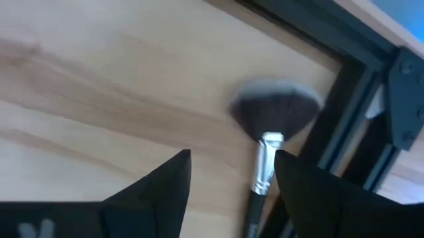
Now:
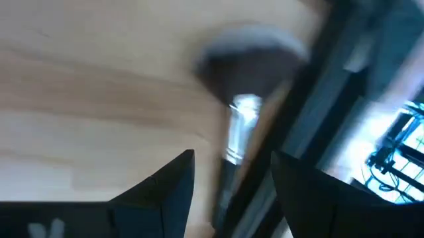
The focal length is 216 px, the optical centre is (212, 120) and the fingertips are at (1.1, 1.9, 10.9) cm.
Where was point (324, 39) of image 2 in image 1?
[340, 90]
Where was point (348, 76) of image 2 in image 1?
[369, 123]
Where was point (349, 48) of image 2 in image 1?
[365, 99]
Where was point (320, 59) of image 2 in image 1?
[340, 108]
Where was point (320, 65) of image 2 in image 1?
[341, 113]
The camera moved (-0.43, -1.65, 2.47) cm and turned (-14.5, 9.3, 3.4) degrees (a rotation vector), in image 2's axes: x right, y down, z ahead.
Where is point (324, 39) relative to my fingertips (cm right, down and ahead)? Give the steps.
In image 1: (340, 90)
Lens distortion: small
Corrected for the turn = (340, 90) rotated by (14.5, -9.3, -3.4) degrees = (300, 29)
Parallax in x = 300 - 324 = -24 px
Pixels from centre = 300 - 212 = 88 px
Depth = (focal length * move right - pixels from centre * move ahead) / parallax = (216 * (-0.43) - 88 * 2.47) / (-24) = (-92.88 - 217.36) / (-24) = -310.24 / (-24) = 12.9 cm
Right of the camera = (x - centre x) * depth / focal length = (324 - 212) * 12.9 / 216 = 6.7 cm
Down from the camera = (y - centre y) * depth / focal length = (39 - 120) * 12.9 / 216 = -4.8 cm
Offset = (right, down, depth) - fingertips = (6.7, -4.8, 12.9) - (1.1, 1.9, 10.9) = (5.6, -6.7, 2.0) cm
Would closing now pinch that exact spot? no
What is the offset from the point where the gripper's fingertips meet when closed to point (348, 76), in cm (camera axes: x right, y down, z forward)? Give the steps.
In image 1: (369, 123)
Lens distortion: small
Corrected for the turn = (369, 123) rotated by (14.5, -9.3, -3.4) degrees = (323, 62)
Parallax in x = 323 - 348 = -25 px
Pixels from centre = 323 - 212 = 111 px
Depth = (focal length * move right - pixels from centre * move ahead) / parallax = (216 * (-0.43) - 111 * 2.47) / (-25) = (-92.88 - 274.17) / (-25) = -367.05 / (-25) = 14.7 cm
Right of the camera = (x - centre x) * depth / focal length = (348 - 212) * 14.7 / 216 = 9.3 cm
Down from the camera = (y - centre y) * depth / focal length = (76 - 120) * 14.7 / 216 = -3.0 cm
Offset = (right, down, depth) - fingertips = (9.3, -3.0, 14.7) - (1.1, 1.9, 10.9) = (8.2, -4.9, 3.8) cm
Would closing now pinch that exact spot? no
